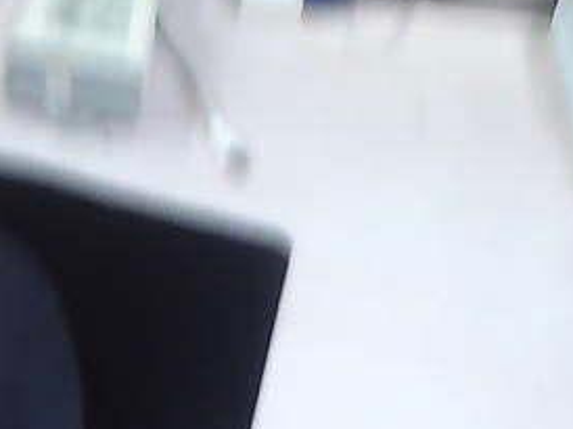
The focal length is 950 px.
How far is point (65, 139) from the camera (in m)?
0.390
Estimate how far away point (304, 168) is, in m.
0.414
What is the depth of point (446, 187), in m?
0.429
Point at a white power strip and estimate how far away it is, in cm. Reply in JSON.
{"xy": [80, 38], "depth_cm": 39.0}
